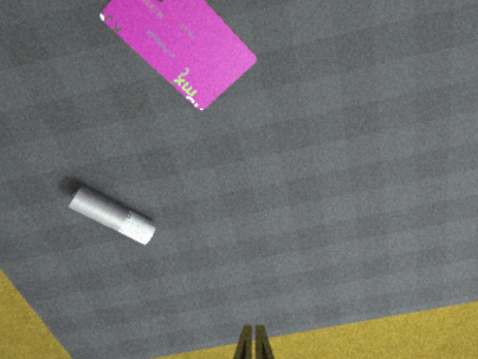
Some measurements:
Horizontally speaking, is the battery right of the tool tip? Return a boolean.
false
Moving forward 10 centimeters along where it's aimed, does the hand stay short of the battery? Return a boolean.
true
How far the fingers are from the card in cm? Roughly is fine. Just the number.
19
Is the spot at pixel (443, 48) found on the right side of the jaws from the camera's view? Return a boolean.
true
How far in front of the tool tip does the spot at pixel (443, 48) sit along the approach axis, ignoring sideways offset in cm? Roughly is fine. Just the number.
19
